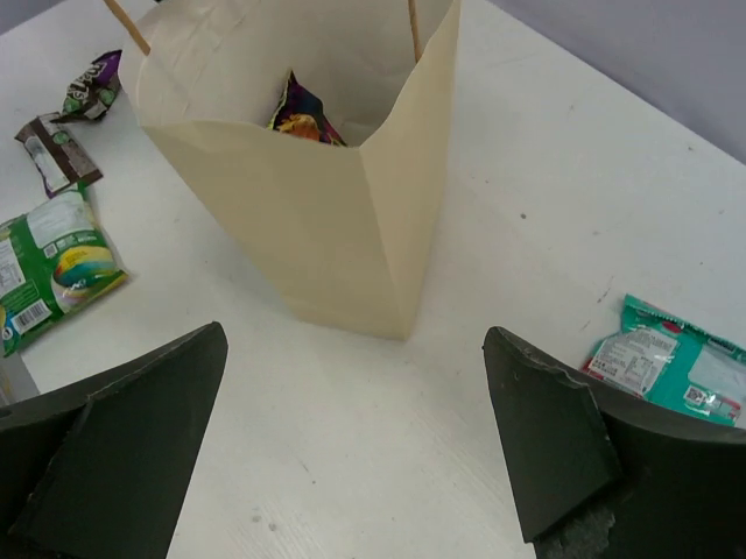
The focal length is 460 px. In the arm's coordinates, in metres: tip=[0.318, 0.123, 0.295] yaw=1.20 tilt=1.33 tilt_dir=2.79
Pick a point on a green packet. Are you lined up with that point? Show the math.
Green packet: at (58, 264)
Where the gripper would land if it went straight down: (381, 441)
Offset right in the picture ≈ -0.326 m
Offset up in the picture ≈ 0.163 m
Picture right, in the arm's axes = (cos(yaw), sin(yaw)) = (cos(1.20), sin(1.20)) = (0.362, 0.932)
Picture up, in the arm's axes = (-sin(yaw), cos(yaw)) = (-0.932, 0.362)
Move = offset right × picture right + offset up × picture up = -0.326 × (0.362, 0.932) + 0.163 × (-0.932, 0.362) = (-0.270, -0.245) m
Goal = tip + move = (0.318, 0.123) + (-0.270, -0.245) = (0.048, -0.122) m
Distance to move = √((-0.270)² + (-0.245)²) = 0.365 m
Lined up (within 0.02 m)? 0.365 ≥ 0.02, so no
